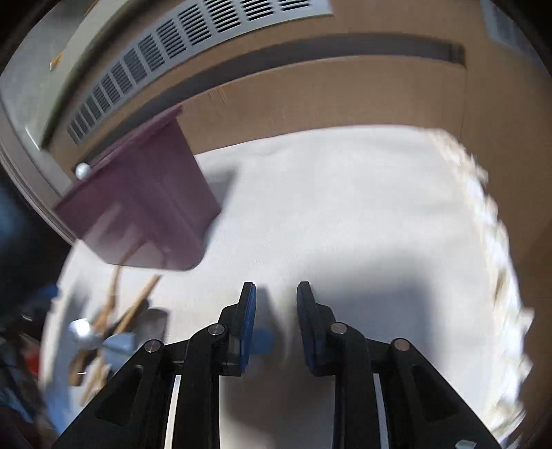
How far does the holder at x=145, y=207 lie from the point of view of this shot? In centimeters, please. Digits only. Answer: 11
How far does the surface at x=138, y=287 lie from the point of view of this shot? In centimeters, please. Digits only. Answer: 17
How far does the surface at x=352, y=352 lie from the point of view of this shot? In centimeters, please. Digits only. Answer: 6
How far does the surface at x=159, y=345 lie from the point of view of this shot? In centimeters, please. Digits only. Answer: 7
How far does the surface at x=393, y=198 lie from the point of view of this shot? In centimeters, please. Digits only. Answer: 14
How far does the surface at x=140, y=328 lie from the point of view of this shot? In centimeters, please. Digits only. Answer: 14
